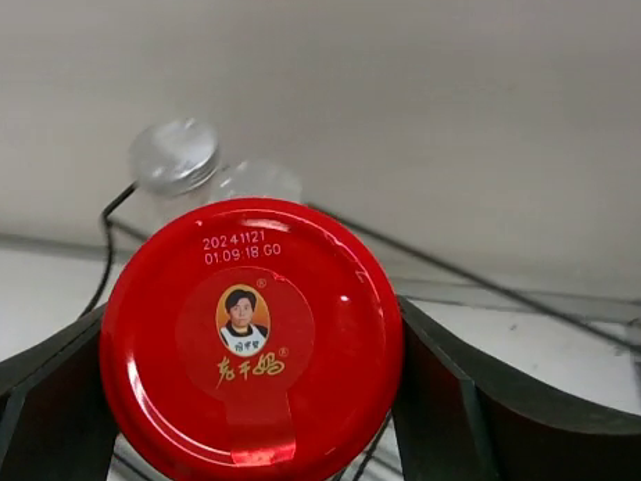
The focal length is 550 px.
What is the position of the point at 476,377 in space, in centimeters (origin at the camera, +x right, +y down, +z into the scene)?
(2.5, 2.2, 9.0)

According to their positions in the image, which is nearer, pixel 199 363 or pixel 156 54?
pixel 199 363

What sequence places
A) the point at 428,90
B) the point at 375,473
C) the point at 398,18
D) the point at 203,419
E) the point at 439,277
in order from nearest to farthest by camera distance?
the point at 203,419 < the point at 398,18 < the point at 428,90 < the point at 375,473 < the point at 439,277

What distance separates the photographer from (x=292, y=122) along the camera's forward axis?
0.486 meters

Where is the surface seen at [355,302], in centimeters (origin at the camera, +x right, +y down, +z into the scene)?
(0.7, 1.3, 11.4)

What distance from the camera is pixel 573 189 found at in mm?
508

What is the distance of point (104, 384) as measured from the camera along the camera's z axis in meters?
0.112

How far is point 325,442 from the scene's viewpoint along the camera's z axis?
0.103 m

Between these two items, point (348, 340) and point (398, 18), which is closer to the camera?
point (348, 340)

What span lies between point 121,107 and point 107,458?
1.426 feet

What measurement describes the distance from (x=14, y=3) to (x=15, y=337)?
13.94 inches

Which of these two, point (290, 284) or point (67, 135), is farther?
point (67, 135)

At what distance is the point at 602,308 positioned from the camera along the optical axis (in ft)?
2.039

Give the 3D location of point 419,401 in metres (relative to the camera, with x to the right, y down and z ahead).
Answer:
(0.020, 0.032, 0.112)

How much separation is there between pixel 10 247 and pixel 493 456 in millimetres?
719

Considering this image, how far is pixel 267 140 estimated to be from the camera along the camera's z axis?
19.93 inches

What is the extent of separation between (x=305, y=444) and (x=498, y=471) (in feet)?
0.132

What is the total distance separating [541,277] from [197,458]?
58.3 cm

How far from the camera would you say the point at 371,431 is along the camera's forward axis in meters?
0.108

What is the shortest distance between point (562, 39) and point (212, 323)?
1.239 ft

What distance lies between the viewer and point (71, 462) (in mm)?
99

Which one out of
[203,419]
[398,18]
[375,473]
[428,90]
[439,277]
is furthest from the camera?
[439,277]

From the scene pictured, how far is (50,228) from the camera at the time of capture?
662mm
